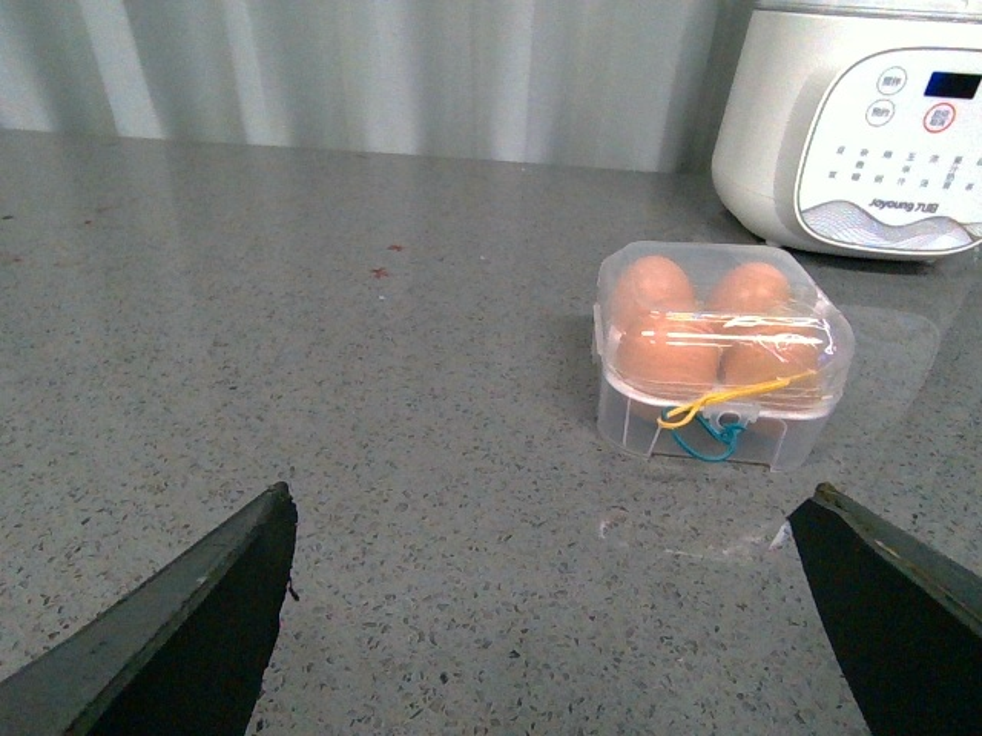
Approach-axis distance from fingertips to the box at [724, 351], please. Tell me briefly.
143 millimetres.
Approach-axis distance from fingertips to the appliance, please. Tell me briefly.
360 millimetres.
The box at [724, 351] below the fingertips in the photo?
No.
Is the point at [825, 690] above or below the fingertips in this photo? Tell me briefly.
In the photo, the point at [825, 690] is below the fingertips.
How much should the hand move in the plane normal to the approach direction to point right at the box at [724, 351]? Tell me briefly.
Shift 87 millimetres right and 46 millimetres down.
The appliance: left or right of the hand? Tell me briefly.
Going by the photo, right.
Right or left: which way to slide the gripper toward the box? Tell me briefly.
right
